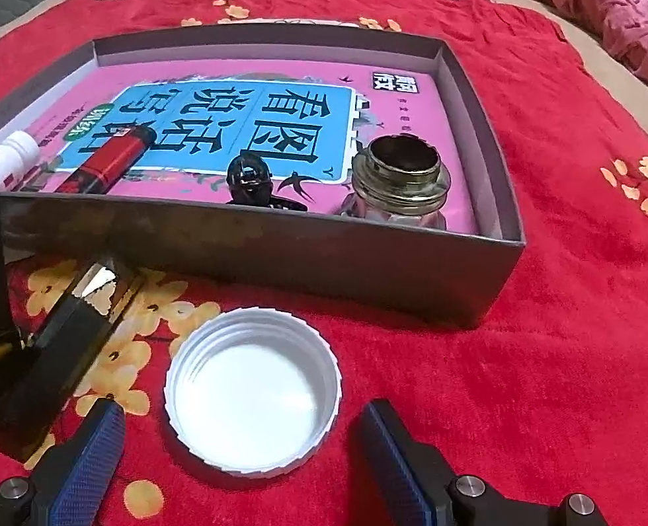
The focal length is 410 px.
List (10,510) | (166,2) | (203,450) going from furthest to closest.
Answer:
(166,2)
(203,450)
(10,510)

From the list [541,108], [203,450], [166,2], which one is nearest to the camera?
[203,450]

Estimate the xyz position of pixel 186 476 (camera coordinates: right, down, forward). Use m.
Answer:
(-0.038, 0.062, 0.102)

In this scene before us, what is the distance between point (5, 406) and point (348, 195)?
5.84 inches

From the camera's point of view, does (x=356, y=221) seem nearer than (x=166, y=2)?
Yes

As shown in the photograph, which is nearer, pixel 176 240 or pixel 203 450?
pixel 203 450

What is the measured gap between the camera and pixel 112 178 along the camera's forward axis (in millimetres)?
172

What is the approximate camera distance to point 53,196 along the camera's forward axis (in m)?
0.125

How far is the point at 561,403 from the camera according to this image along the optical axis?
0.390ft

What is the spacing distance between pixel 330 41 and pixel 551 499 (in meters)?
0.309

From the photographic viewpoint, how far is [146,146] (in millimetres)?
191

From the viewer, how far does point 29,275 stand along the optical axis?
5.89 inches

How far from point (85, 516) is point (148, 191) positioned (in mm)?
143

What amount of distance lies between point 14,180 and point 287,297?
6.44 inches

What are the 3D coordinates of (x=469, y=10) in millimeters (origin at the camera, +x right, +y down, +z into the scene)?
(205, -328, 438)

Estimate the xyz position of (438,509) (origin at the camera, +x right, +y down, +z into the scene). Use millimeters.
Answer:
(25, 47, 69)

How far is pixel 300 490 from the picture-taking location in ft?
0.334

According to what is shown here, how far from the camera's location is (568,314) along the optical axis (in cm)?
14.5

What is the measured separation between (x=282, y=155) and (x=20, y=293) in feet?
0.462

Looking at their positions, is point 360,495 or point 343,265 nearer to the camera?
point 360,495

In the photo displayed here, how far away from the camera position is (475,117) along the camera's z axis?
19.3 centimetres

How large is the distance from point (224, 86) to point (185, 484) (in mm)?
243

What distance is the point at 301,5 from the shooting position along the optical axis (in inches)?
15.31
